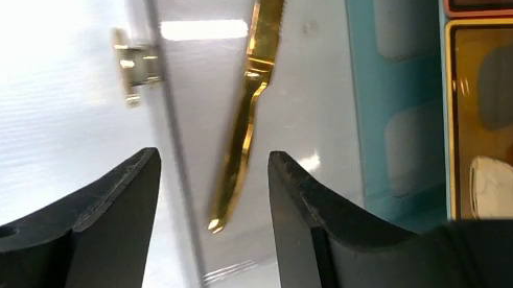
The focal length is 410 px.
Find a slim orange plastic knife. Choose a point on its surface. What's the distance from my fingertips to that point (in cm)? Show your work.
Where the fingertips would meet: pixel (213, 158), depth ≈ 14.9 cm
Slim orange plastic knife: pixel (259, 53), depth ≈ 25.2 cm
Ahead = object depth - fingertip depth = 25.2 - 14.9 = 10.3 cm
Right of the fingertips ≈ 2.5 cm
Down from the fingertips ≈ -5.3 cm
Straight-line distance = sqrt(ahead^2 + right^2 + down^2) = sqrt(10.3^2 + 2.5^2 + (-5.3)^2) = 11.9 cm
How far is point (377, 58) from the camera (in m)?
0.285
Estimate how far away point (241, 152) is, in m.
0.261
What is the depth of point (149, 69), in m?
0.227
